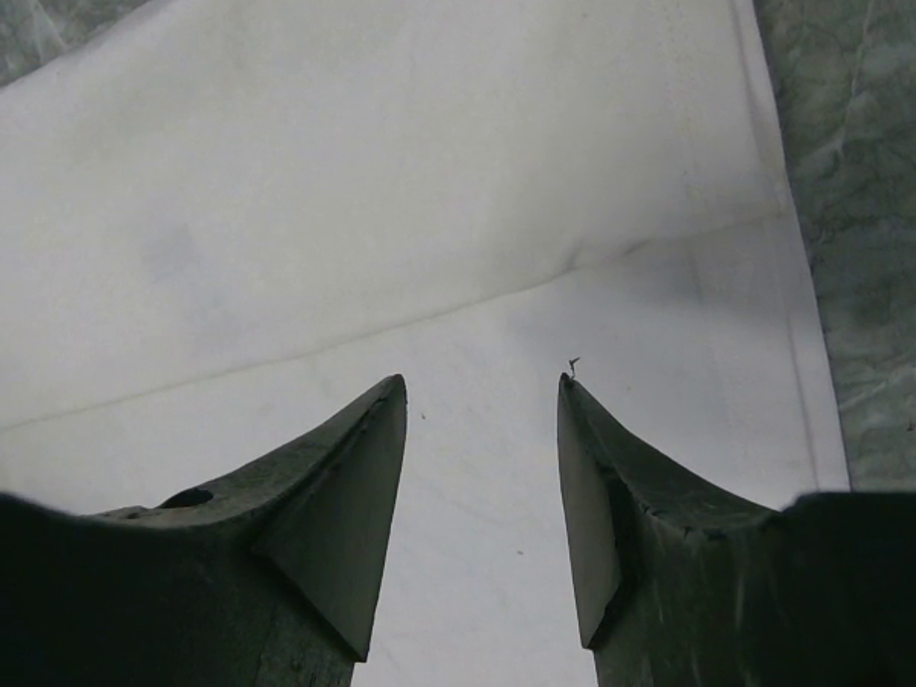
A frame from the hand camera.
Lateral shift needed to align the end effector with the cream-white cloth seen at (463,174)? I need it in cm.
Answer:
0.6 centimeters left.
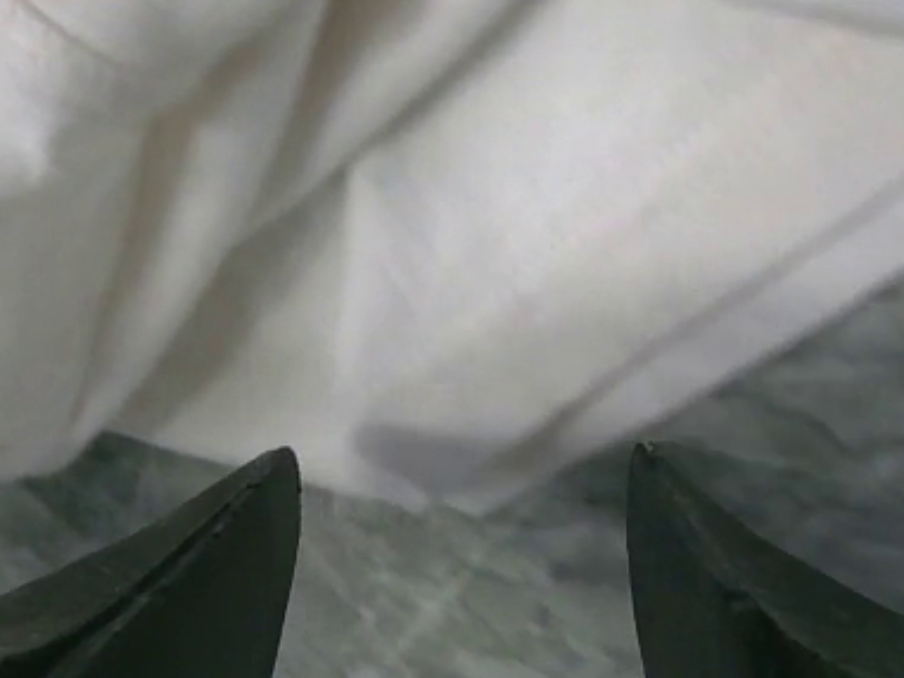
Lateral shift needed to align the end effector with the cloth seen at (409,138)? I need it in cm.
Answer:
0.9 centimeters left.
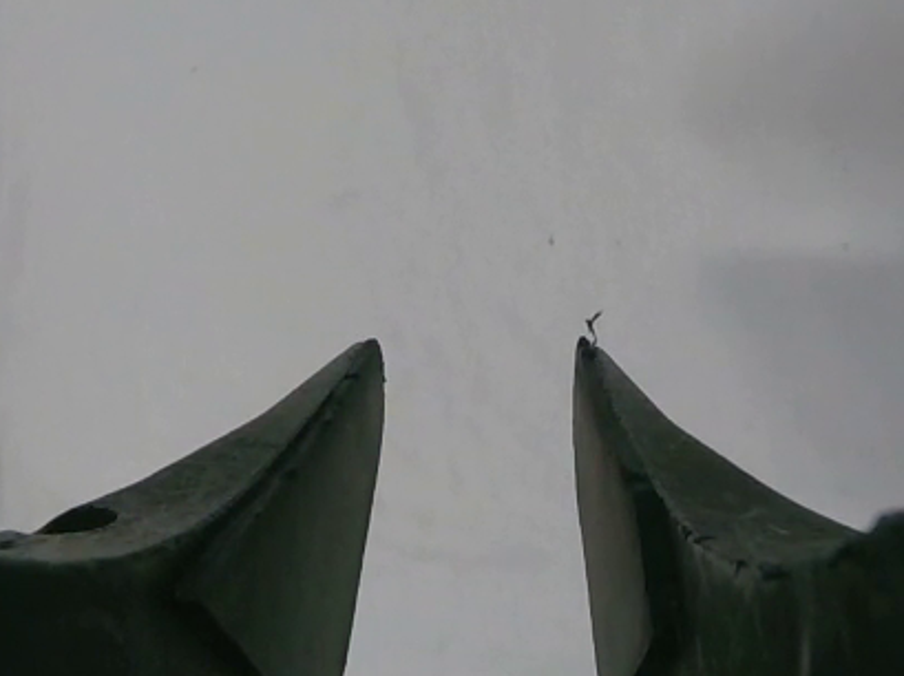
Lateral shift needed to align the end effector with the cloth seen at (226,56)?
(A) 8.4 centimeters left
(B) 8.4 centimeters right
Answer:
A
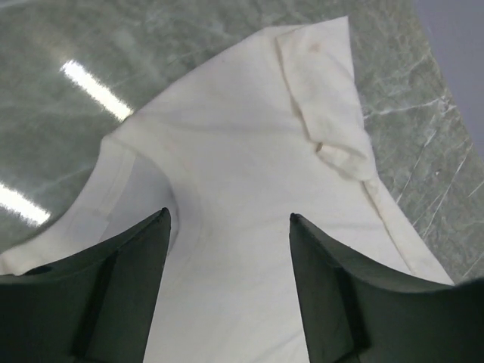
Lateral shift needed to align the end effector with the cloth seen at (258,140)?
(A) 2.2 centimeters left
(B) 2.2 centimeters right
Answer:
B
